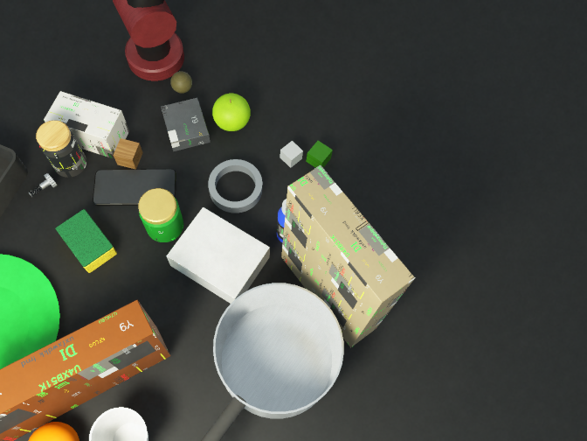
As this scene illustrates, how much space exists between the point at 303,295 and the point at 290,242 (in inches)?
3.46

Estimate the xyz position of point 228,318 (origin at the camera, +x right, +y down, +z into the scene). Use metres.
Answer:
(-0.106, 0.159, 0.982)

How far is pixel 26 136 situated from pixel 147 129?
0.762ft

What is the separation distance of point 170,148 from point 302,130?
0.26m

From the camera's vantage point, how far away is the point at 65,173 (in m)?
1.13

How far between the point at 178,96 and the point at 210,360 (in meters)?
0.54

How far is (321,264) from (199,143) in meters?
0.41

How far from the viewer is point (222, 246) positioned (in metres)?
1.05

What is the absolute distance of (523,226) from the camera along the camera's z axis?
115.3 centimetres

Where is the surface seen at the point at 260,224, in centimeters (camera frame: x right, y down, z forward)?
(-6.1, 0.7, 112.8)

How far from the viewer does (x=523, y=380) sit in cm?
104.0

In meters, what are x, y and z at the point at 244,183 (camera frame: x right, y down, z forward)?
(-0.095, -0.071, 1.159)

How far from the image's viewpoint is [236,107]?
1148 mm

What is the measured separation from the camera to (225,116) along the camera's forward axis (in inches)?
45.18

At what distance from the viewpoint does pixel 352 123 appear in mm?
1223

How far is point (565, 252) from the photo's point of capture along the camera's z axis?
1136mm

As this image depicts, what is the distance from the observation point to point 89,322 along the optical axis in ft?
3.42
